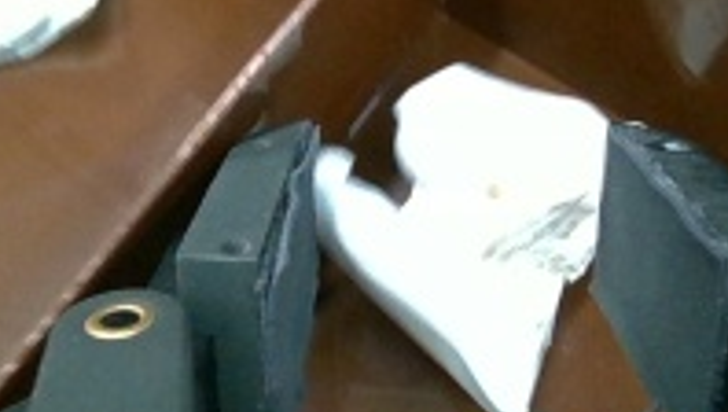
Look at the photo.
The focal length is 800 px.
(1) How far would I have to move to get from the spot at x=637, y=406 to the spot at x=560, y=325 in a straight line (cm)? Digits only.
Solution: 1.7
(2) Estimate how far from the lens the spot at x=53, y=233 is. Measure in cm. Digits only.
Solution: 13.4
(3) Please report the distance between the lens and the spot at x=560, y=325. Measure in cm. Digits only.
Solution: 12.6
